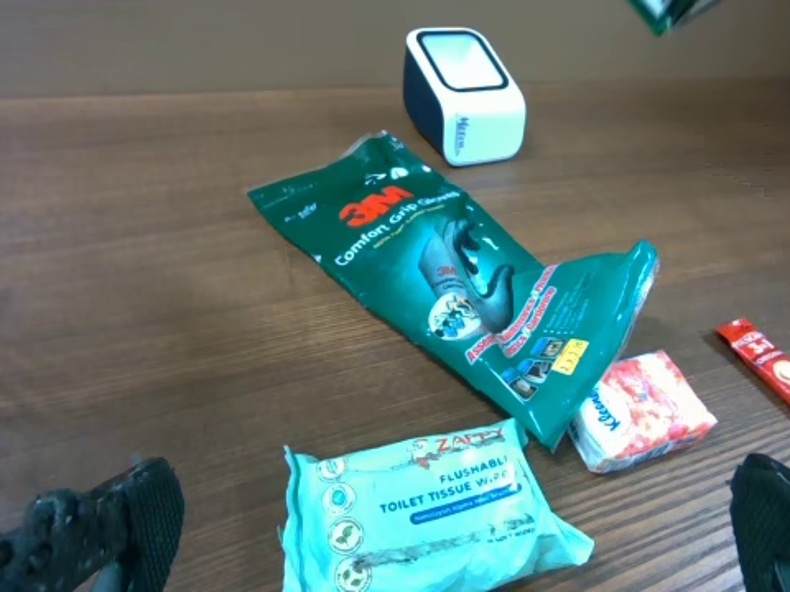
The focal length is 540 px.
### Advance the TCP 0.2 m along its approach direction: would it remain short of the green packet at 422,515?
No

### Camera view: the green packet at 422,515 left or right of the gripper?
Left

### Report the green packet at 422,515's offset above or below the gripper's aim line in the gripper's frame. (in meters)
0.108 m down

